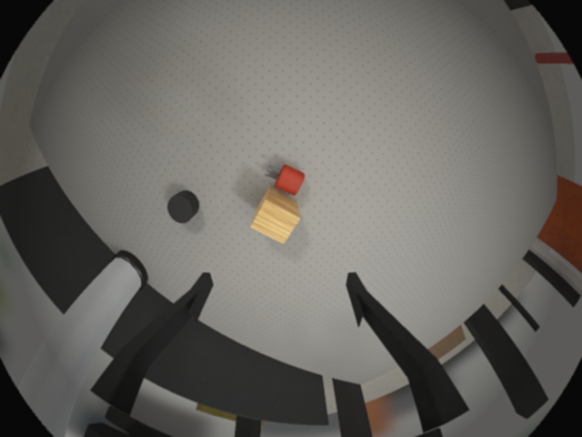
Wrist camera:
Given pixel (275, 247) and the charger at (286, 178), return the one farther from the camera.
pixel (275, 247)
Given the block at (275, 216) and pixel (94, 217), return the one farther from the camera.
pixel (94, 217)
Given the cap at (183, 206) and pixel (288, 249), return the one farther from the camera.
pixel (288, 249)
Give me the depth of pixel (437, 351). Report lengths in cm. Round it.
84 cm
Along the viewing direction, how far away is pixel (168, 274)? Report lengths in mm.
317 mm
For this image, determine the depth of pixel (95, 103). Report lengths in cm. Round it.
18 cm
